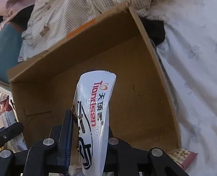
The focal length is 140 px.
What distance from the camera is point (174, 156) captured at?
18.0 centimetres

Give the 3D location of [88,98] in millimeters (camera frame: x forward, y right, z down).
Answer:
(92, -13, 7)

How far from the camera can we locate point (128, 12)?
162 mm

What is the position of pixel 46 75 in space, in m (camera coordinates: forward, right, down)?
(0.296, -0.138, -0.028)

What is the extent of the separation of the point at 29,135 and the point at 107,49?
24.3 cm

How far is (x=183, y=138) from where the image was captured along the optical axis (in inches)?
7.96

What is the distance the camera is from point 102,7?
37.4 centimetres

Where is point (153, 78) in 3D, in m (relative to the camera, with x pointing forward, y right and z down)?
(0.244, 0.081, -0.016)

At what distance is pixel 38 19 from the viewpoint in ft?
1.908

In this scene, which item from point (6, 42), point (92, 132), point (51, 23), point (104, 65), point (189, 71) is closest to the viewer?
point (92, 132)

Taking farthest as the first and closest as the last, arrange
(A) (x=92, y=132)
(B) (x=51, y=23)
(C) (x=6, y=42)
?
(C) (x=6, y=42), (B) (x=51, y=23), (A) (x=92, y=132)

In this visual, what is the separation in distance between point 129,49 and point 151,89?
81 millimetres

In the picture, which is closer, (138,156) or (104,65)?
(138,156)

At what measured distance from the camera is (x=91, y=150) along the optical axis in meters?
0.078

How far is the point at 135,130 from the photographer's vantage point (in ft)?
0.833

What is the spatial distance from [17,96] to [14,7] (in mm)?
806

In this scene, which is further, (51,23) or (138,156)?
(51,23)

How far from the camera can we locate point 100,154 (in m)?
0.073

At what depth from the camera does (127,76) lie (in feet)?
0.863

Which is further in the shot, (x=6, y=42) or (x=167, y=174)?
(x=6, y=42)

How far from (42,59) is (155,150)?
209 millimetres

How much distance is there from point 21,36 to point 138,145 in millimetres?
888

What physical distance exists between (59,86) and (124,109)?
163 millimetres
